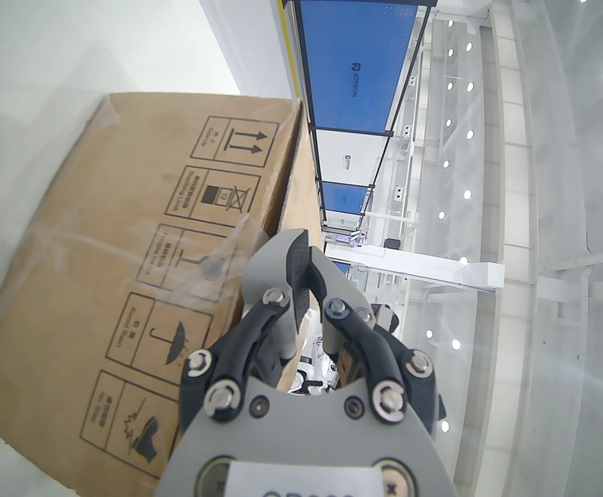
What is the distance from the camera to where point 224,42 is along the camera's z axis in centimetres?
118.6

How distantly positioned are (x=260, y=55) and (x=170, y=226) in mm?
2018

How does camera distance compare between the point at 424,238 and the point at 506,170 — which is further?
the point at 424,238

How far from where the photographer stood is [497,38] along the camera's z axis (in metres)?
4.58

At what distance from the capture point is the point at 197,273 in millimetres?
111

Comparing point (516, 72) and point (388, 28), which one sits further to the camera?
point (516, 72)

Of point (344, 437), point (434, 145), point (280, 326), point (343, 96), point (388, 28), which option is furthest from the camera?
point (434, 145)

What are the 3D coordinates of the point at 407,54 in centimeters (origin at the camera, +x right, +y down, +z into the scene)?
(87.6, -171.4, 188.6)

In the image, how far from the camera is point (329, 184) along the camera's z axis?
4291 mm

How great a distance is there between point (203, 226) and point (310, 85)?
2.88 meters

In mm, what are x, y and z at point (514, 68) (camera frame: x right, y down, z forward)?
(4661, -4046, 4496)

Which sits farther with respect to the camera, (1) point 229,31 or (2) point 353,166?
(2) point 353,166

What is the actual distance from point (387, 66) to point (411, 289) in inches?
239.12

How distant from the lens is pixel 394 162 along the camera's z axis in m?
6.10

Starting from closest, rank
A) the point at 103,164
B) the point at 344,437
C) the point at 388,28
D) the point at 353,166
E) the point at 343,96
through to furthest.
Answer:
1. the point at 344,437
2. the point at 103,164
3. the point at 388,28
4. the point at 343,96
5. the point at 353,166

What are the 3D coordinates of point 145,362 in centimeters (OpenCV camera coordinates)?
(-7.5, 5.3, 10.0)

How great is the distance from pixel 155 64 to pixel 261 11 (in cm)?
188.3

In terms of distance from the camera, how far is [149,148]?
140 mm

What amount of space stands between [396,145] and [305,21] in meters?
4.96

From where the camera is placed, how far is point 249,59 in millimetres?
1451

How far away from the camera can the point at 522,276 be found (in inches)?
170.26

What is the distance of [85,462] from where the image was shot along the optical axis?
89 millimetres

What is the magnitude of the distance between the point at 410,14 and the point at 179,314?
2.46m
